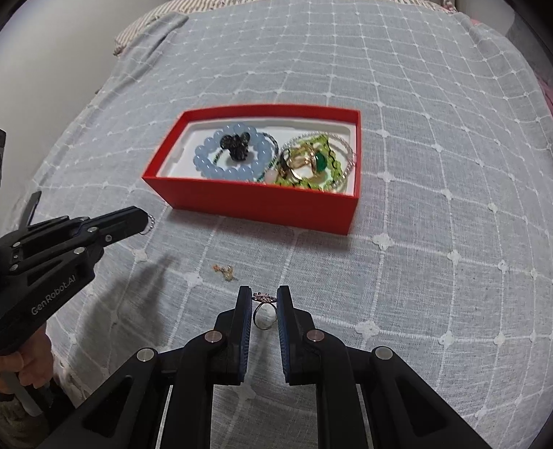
Operator: For this image, determine the depth of the spot at [417, 282].
(A) 14 centimetres
(B) 24 centimetres
Robot: A
Operator: I need to know which of the spot at [249, 408] and the spot at [185, 196] is farther from the camera.
(A) the spot at [249, 408]
(B) the spot at [185, 196]
Robot: B
Operator: From where this photo was taken, how far away is the spot at [419, 232]?
(A) 17 centimetres
(B) 78 centimetres
(C) 36 centimetres
(D) 8 centimetres
Robot: A
Operator: Please report the distance between the lens and the spot at [328, 309].
(A) 2 centimetres
(B) 7 centimetres
(C) 4 centimetres
(D) 15 centimetres
Robot: D
Operator: What is the Euclidean distance between the spot at [249, 408] and the spot at [213, 150]?
(A) 39 centimetres
(B) 126 centimetres
(C) 70 centimetres
(D) 22 centimetres
Robot: D
Operator: Kindly provide the distance between the spot at [256, 89] and the spot at [417, 282].
(A) 34 centimetres
(B) 60 centimetres
Robot: A
